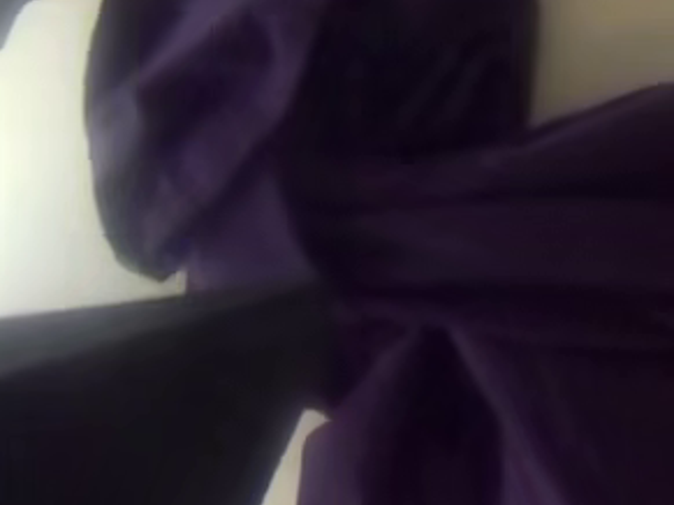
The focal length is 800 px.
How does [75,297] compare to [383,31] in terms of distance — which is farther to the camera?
[75,297]

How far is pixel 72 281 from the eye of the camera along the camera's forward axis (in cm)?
44.1

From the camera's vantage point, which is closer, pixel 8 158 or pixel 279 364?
pixel 279 364

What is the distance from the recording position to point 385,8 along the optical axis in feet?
1.040

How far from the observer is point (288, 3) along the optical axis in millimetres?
310

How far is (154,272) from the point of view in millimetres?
353

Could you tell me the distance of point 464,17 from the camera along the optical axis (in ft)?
1.045

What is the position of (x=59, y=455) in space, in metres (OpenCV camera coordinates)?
(-0.026, 0.019, 0.068)

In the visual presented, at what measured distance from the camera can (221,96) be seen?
32.5 cm

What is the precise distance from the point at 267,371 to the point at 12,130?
48.2 cm

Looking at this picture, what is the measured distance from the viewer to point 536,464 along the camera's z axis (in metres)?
0.247

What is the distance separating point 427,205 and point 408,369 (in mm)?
61

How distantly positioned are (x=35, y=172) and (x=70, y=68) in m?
0.072

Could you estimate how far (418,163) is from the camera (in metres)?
0.306

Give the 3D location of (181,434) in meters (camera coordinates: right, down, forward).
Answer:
(-0.017, 0.020, 0.083)

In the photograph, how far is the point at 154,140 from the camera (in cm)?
33.5

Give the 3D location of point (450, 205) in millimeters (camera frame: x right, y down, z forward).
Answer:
(42, -17, 289)

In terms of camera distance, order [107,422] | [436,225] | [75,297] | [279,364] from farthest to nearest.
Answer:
1. [75,297]
2. [436,225]
3. [279,364]
4. [107,422]

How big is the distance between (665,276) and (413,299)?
0.294ft

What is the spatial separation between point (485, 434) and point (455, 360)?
1.14 inches

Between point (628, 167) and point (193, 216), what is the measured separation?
0.174 m

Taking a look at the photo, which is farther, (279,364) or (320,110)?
(320,110)

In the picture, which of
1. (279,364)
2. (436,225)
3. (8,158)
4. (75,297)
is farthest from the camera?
(8,158)
